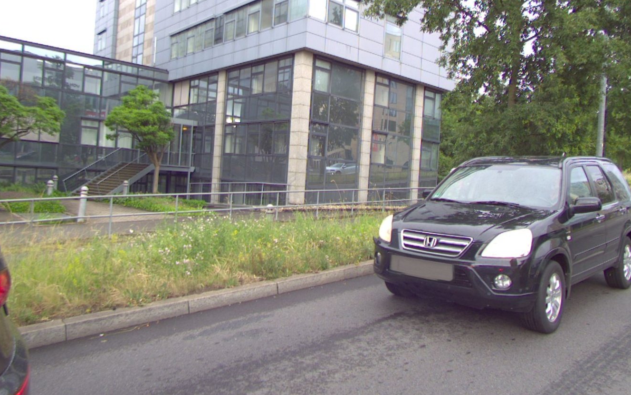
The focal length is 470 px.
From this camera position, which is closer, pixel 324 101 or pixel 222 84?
pixel 324 101

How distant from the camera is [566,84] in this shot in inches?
557

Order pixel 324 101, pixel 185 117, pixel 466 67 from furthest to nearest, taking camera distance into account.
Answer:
pixel 185 117, pixel 324 101, pixel 466 67

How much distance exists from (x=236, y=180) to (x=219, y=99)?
5.48 metres

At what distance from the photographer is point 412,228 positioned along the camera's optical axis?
5.01m

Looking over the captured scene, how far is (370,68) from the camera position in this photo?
2722 centimetres

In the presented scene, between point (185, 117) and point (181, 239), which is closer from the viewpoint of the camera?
point (181, 239)

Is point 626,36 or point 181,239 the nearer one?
point 181,239

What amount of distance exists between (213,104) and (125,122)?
7570mm

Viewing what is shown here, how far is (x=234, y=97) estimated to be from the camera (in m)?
28.3

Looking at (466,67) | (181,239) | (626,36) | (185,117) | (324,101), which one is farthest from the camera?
(185,117)

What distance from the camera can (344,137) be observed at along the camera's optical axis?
86.5 ft

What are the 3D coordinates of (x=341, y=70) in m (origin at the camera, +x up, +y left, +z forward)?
(6.72, -1.43, 25.82)

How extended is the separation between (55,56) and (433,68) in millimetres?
24337

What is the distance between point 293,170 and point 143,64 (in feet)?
53.5

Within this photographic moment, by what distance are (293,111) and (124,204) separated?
9943mm

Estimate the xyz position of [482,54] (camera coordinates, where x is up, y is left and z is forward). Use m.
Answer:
(3.73, -4.46, 13.00)

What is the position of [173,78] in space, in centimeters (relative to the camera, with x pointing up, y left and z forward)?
(839, 1042, 3328)

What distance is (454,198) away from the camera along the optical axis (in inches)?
228

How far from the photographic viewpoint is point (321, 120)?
24.9 metres

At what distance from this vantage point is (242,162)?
27728 millimetres

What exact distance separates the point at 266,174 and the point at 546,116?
16532 mm

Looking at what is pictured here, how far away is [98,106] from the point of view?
30.6 metres
